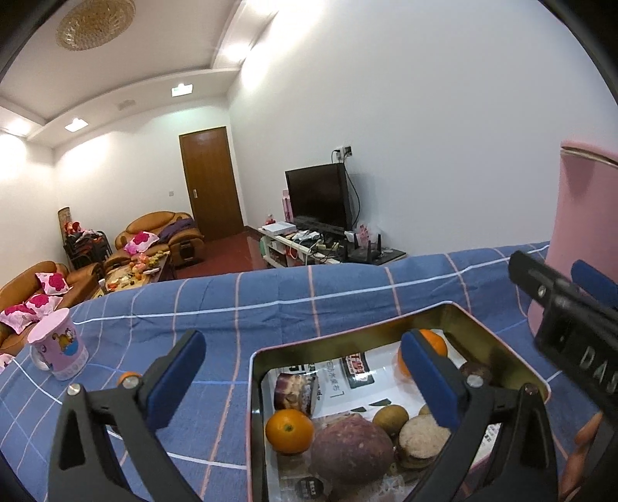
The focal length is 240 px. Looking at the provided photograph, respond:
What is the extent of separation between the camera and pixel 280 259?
7.201 feet

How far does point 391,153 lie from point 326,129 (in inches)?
25.87

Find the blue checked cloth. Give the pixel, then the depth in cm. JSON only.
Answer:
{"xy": [240, 297], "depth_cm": 27.2}

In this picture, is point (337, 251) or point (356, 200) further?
point (356, 200)

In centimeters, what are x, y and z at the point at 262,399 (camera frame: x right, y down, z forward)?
(-3.5, 11.8, 18.1)

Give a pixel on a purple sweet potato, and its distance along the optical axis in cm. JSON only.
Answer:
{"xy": [352, 448], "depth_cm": 9.5}

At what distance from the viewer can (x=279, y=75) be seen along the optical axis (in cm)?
184.7

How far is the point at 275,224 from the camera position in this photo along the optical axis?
7.439 ft

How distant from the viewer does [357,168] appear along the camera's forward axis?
1459 millimetres

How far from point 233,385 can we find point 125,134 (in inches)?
184.36

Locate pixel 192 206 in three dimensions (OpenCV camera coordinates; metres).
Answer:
(-1.961, -1.033, 3.804)

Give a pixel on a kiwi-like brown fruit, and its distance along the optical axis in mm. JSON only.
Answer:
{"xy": [391, 415], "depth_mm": 129}

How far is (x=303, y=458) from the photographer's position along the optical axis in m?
0.129

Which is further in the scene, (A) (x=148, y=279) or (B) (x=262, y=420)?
(A) (x=148, y=279)

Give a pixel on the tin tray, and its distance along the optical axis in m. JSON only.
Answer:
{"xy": [348, 337], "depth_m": 0.199}

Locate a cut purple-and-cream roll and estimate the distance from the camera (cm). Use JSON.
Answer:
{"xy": [296, 391], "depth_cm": 15.7}

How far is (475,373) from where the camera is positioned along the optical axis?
0.447 ft

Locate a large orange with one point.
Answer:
(435, 346)

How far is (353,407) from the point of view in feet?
0.550

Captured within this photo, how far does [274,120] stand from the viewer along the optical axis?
2.258 metres

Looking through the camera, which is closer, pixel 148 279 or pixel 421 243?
pixel 421 243

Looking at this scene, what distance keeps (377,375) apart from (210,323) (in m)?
0.193

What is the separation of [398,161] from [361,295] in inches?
46.38
